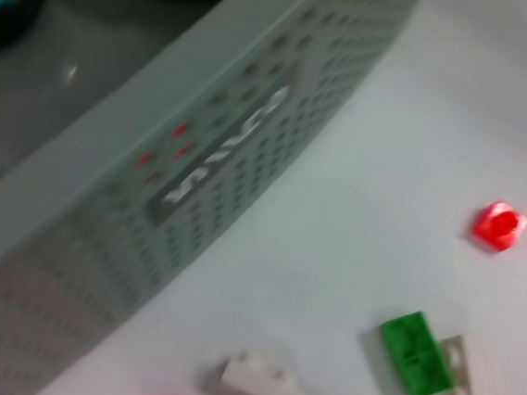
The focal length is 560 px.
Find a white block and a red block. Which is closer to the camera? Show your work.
White block: at (259, 382), depth ≈ 21.8 cm
Red block: at (497, 224), depth ≈ 24.7 cm
Depths: 21.8 < 24.7
Closer to the camera: white block
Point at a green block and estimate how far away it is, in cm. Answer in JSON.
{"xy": [416, 351], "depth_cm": 22.8}
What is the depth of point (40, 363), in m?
0.175
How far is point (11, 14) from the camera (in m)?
0.253
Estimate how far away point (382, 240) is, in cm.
25.1
